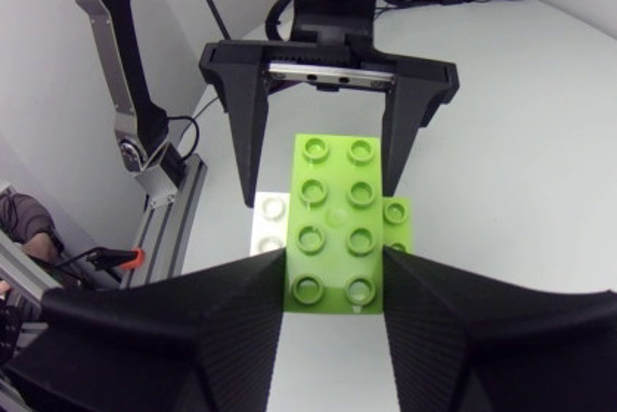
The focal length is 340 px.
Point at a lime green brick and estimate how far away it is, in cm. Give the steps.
Location: (337, 204)
Endpoints: (288, 223), (383, 225)
Span in the image = sqrt((383 - 288)^2 + (225 - 223)^2) = 95 px
Physical span: about 3.3 cm
Distance = focal length * physical span / span in the image = 340 * 3.3 / 95 = 11.8 cm
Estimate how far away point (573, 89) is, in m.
0.43
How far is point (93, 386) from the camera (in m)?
0.03
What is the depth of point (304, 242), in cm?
11.3
